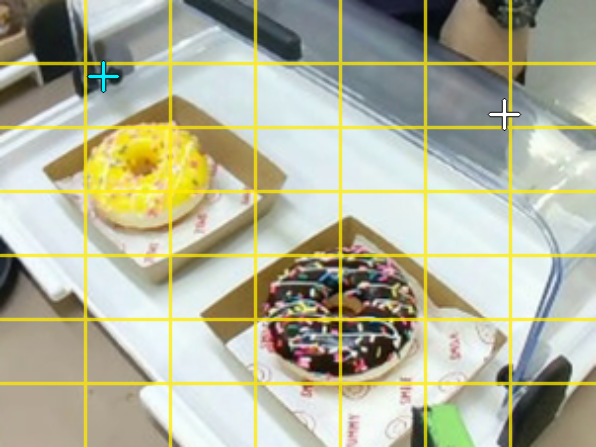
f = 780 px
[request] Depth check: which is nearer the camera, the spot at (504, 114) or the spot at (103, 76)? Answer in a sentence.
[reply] The spot at (504, 114) is in front.
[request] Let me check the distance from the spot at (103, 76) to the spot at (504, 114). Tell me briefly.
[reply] 364 millimeters or so.
